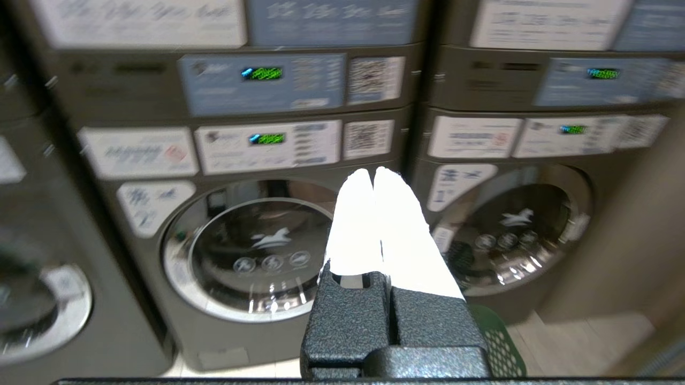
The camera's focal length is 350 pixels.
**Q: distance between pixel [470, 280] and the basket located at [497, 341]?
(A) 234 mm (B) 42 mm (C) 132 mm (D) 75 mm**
A

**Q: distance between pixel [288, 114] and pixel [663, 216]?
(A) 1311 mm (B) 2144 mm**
A

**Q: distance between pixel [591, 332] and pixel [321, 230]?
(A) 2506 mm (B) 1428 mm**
B

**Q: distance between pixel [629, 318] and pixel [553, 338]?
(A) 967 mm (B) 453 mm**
B

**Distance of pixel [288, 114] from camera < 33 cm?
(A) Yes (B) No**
B

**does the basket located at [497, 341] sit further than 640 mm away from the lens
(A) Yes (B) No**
A

